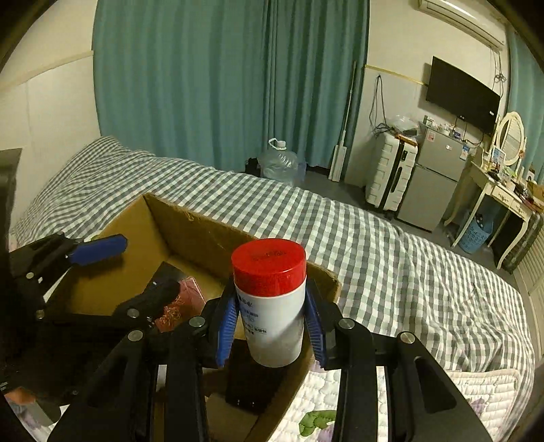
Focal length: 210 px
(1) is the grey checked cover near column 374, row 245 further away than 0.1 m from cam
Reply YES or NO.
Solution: YES
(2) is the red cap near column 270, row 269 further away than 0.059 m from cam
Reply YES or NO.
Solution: YES
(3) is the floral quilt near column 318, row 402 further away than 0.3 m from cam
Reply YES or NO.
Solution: NO
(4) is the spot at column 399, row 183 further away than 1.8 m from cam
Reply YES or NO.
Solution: NO
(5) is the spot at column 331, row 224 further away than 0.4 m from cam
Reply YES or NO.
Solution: NO
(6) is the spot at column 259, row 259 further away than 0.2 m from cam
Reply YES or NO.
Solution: NO
